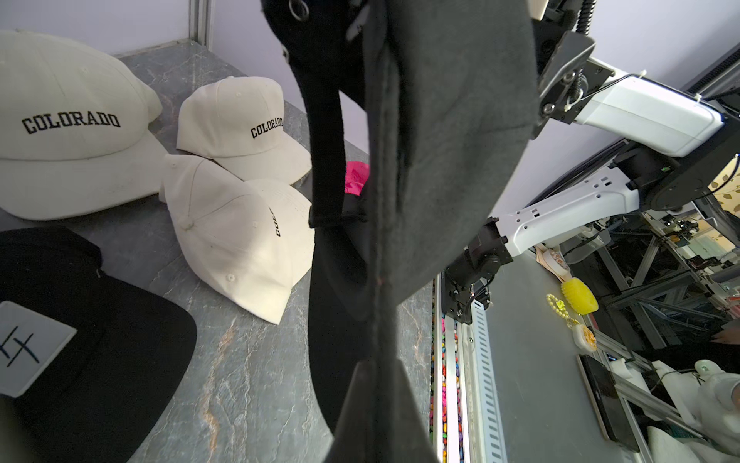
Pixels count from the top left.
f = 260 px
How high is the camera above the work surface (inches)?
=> about 14.1 in
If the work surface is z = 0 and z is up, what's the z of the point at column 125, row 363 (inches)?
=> about 1.0 in
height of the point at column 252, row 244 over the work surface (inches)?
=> about 2.7 in
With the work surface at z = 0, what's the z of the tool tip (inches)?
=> about 10.5 in
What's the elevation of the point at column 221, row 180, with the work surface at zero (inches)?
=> about 3.6 in
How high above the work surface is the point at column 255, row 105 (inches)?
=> about 3.1 in
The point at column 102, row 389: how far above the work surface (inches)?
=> about 1.0 in
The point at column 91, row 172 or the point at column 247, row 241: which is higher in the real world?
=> the point at column 247, row 241
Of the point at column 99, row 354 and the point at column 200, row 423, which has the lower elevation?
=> the point at column 200, row 423
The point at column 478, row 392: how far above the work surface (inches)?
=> about 0.0 in
